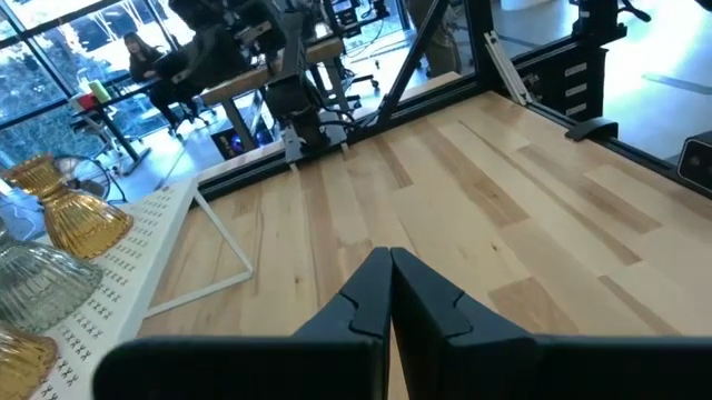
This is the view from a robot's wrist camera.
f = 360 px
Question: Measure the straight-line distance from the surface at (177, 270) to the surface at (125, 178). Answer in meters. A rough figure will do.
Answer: 4.0 m

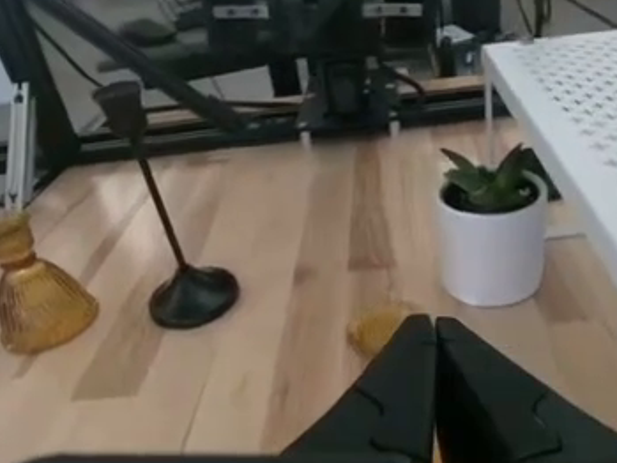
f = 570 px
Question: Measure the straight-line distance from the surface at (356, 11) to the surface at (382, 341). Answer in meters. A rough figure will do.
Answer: 0.3 m

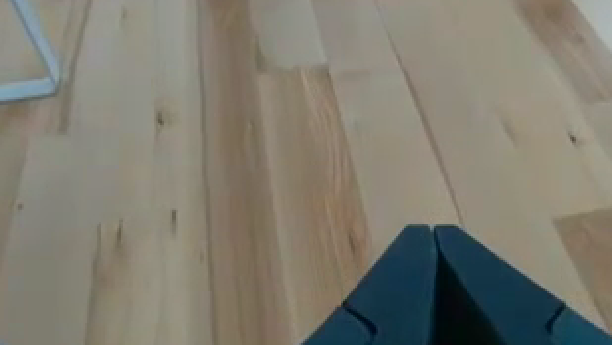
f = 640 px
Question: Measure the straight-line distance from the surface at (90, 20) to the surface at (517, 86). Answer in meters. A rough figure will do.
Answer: 0.3 m

